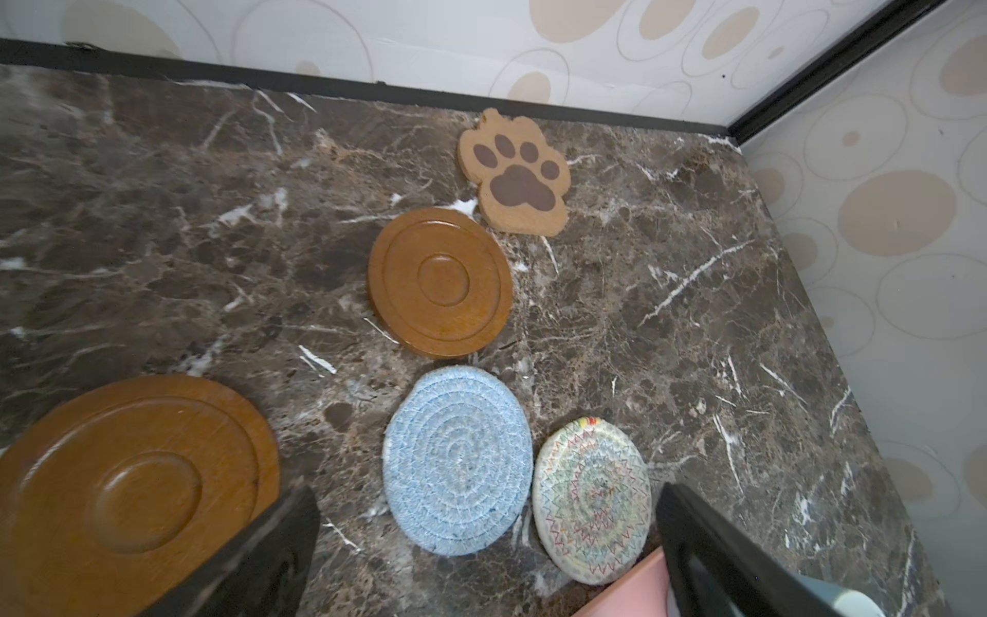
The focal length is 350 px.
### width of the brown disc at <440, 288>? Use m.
roughly 0.108 m

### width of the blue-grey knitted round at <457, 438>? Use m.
roughly 0.103 m

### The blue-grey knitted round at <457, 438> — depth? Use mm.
Approximately 231 mm.

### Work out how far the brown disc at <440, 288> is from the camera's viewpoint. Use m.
It's 0.257 m away.

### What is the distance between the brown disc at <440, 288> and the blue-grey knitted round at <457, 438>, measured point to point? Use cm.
Roughly 9.9 cm in a straight line.

